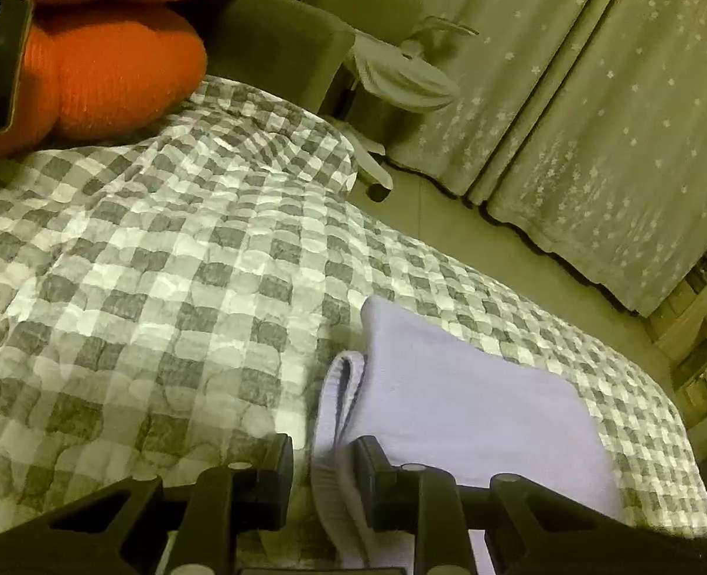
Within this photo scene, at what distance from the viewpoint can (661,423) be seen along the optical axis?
1.148 ft

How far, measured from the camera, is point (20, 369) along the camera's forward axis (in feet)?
0.433

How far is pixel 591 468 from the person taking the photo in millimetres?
198

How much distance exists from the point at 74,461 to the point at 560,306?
5.612 feet

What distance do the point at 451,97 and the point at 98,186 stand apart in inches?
47.98

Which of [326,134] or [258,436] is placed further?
[326,134]

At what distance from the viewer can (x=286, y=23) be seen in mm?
435

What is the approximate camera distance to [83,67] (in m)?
0.238

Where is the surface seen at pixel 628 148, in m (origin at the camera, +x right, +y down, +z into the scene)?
(1.167, -0.625, 1.528)

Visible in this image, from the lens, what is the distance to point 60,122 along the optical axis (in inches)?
9.62

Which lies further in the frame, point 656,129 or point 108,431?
point 656,129

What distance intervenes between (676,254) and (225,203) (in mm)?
2222

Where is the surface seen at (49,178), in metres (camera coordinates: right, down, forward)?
(-0.194, -0.079, 0.229)

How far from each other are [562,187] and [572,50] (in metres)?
0.592

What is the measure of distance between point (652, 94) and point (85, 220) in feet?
6.546

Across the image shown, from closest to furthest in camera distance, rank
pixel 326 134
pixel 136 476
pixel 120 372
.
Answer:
pixel 136 476
pixel 120 372
pixel 326 134

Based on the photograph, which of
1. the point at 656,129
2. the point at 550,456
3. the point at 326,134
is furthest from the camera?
the point at 656,129

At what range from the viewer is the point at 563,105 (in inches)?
58.75

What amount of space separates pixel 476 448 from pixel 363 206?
122.3cm

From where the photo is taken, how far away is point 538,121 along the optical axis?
1573mm

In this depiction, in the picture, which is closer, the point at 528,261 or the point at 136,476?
the point at 136,476

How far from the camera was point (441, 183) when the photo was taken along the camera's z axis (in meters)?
1.838

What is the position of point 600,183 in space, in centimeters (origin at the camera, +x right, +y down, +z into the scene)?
(106.0, -47.7, 163.4)
